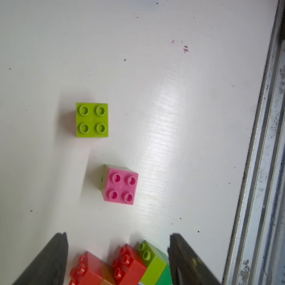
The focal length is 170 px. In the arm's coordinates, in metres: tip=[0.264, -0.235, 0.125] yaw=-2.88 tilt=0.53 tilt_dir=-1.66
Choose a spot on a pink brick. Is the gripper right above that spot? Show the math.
Pink brick: pixel (120, 185)
Going straight down, the gripper lands at: (99, 193)
Offset right in the picture ≈ 0.017 m
Offset up in the picture ≈ 0.015 m
Picture right, in the arm's axes = (cos(yaw), sin(yaw)) = (cos(-2.88), sin(-2.88)) = (-0.966, -0.259)
Picture up, in the arm's axes = (-sin(yaw), cos(yaw)) = (0.259, -0.966)
Move = offset right × picture right + offset up × picture up = 0.017 × (-0.966, -0.259) + 0.015 × (0.259, -0.966) = (-0.013, -0.019) m
New position = tip + move = (0.264, -0.235) + (-0.013, -0.019) = (0.251, -0.254) m
Length of the move = √((-0.013)² + (-0.019)²) = 0.023 m
Lined up (within 0.02 m)? 0.023 ≥ 0.02, so no
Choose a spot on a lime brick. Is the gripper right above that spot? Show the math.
Lime brick: pixel (92, 120)
Going straight down, the gripper lands at: (99, 193)
Offset right in the picture ≈ -0.012 m
Offset up in the picture ≈ 0.077 m
Picture right, in the arm's axes = (cos(yaw), sin(yaw)) = (cos(-2.88), sin(-2.88)) = (-0.966, -0.259)
Picture up, in the arm's axes = (-sin(yaw), cos(yaw)) = (0.259, -0.966)
Move = offset right × picture right + offset up × picture up = -0.012 × (-0.966, -0.259) + 0.077 × (0.259, -0.966) = (0.032, -0.071) m
New position = tip + move = (0.264, -0.235) + (0.032, -0.071) = (0.296, -0.306) m
Length of the move = √(0.032² + (-0.071)²) = 0.078 m
Lined up (within 0.02 m)? 0.078 ≥ 0.02, so no
